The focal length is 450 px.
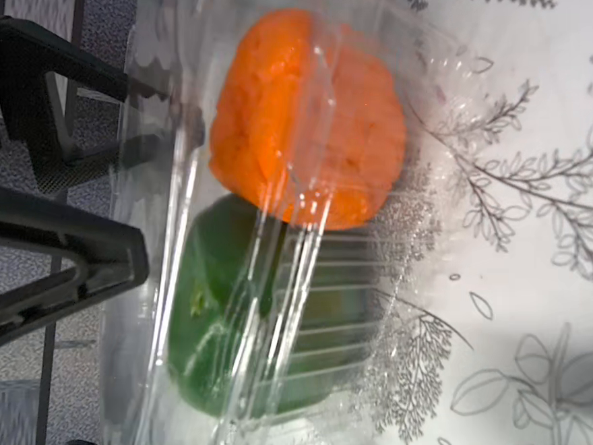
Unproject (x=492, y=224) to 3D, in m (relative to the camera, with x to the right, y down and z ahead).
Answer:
(0.050, 0.000, 0.110)

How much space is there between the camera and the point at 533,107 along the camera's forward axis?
102 mm

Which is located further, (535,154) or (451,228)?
(451,228)

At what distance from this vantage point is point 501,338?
0.105 metres

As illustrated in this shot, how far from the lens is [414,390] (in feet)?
0.431

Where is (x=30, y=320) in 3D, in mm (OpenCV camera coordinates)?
(-66, 23, 123)

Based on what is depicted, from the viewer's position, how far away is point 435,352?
12.5 centimetres

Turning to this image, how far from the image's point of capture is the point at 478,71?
118mm

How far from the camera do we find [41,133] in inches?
8.11

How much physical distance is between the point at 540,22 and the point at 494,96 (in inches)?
0.73

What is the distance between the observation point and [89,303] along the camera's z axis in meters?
0.124

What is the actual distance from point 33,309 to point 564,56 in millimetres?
141

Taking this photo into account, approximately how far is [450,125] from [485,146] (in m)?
0.015

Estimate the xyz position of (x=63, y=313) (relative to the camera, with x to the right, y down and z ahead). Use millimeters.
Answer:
(-59, 22, 124)

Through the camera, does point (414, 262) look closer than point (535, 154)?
No

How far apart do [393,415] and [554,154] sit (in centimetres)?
8.7

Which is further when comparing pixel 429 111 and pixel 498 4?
pixel 429 111

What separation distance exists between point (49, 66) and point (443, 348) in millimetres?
183

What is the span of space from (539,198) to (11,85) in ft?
0.664

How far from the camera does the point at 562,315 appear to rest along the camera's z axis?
0.091 m

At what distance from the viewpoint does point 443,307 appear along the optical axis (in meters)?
0.123
